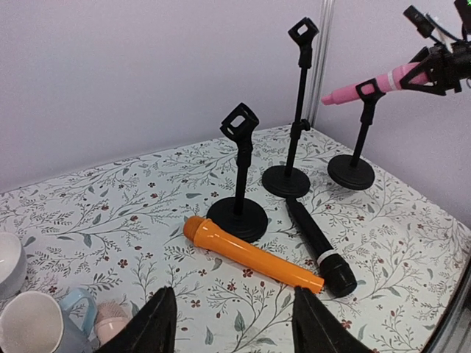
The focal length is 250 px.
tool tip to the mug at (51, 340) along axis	0.03 meters
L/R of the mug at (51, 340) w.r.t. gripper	left
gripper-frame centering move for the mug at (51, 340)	0.21 meters to the left / 0.17 meters down
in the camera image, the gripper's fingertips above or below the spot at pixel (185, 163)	below
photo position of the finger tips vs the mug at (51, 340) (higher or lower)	higher
